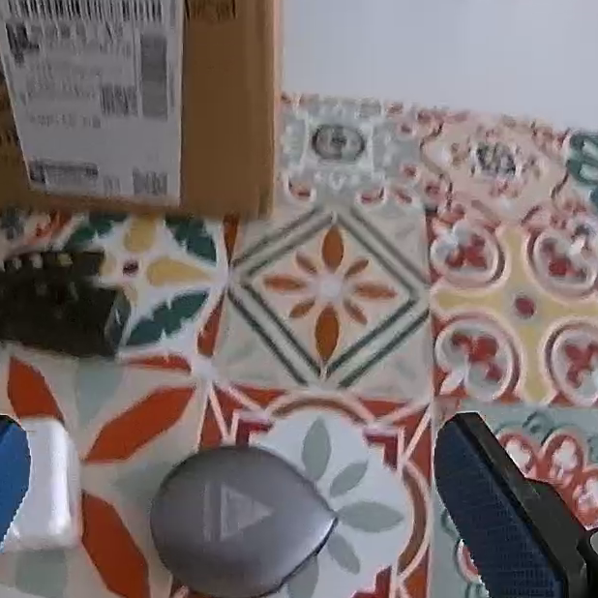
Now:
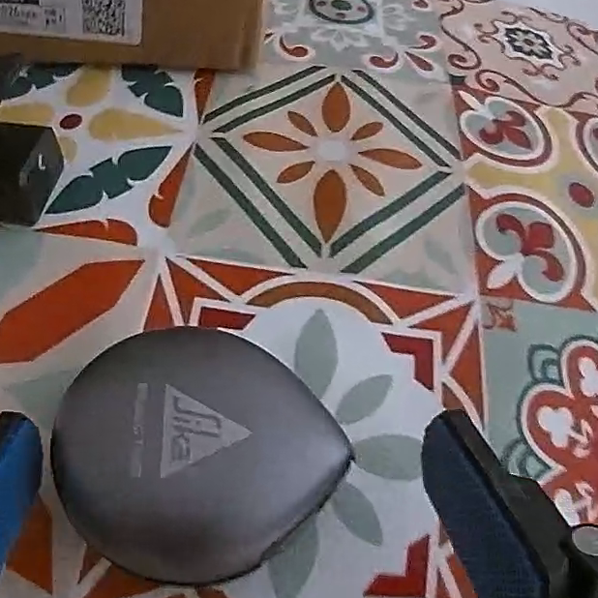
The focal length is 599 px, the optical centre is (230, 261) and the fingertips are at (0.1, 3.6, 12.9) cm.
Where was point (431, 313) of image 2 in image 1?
[397, 415]
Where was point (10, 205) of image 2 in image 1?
[95, 346]
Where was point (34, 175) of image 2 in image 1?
[113, 327]
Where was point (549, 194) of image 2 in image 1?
[497, 309]
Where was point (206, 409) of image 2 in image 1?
[246, 498]
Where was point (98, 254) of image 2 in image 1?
[163, 381]
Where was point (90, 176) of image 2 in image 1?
[151, 318]
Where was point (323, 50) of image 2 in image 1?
[323, 191]
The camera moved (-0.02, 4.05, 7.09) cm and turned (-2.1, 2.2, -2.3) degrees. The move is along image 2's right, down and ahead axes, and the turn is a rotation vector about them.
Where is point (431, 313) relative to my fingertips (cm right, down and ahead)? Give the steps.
Match in image 1: (397, 415)
Lens distortion: too large to triangulate
Estimated depth: about 15.8 cm
Right of the camera: about 5.5 cm
Down from the camera: about 1.5 cm
From the fingertips = (right, down, depth) - fingertips = (5.5, 1.5, 15.8) - (0.1, 3.6, 12.9) = (5.4, -2.1, 2.9) cm
If I closed now, would that point be between the fingertips? no
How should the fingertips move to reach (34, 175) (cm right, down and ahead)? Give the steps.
Match in image 1: (113, 327)
Lens distortion: small
With the camera's turn undone = (113, 327) rotated by (2.1, -2.2, 2.3) degrees = (87, 300)
Disparity in y = 300 - 175 = 125 px
Pixels from centre = 300 - 261 = 39 px
Depth = (focal length * move down - pixels from centre * move ahead) / disparity = (599 * 4.05 - 39 * 7.09) / 125 = (2425.95 - 276.51) / 125 = 2149.44 / 125 = 17.2 cm
Right of the camera: about -5.9 cm
Down from the camera: about -2.6 cm
From the fingertips = (right, down, depth) - fingertips = (-5.9, -2.6, 17.2) - (0.1, 3.6, 12.9) = (-6.0, -6.2, 4.3) cm
If I closed now, would that point be between the fingertips? no
